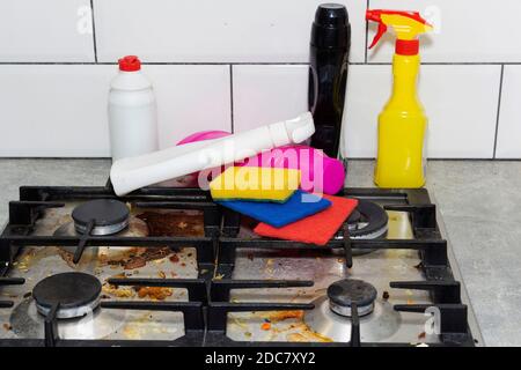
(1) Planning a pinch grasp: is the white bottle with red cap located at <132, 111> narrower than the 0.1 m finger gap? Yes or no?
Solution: Yes.
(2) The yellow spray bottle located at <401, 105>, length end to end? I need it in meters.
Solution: 0.26 m.
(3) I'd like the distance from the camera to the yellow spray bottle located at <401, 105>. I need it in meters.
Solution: 1.84 m.
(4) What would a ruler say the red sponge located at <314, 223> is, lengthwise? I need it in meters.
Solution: 0.14 m.
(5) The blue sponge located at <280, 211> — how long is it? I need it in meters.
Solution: 0.15 m.
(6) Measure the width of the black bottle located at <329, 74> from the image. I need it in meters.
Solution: 0.05 m.
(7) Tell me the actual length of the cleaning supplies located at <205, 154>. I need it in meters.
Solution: 0.30 m.
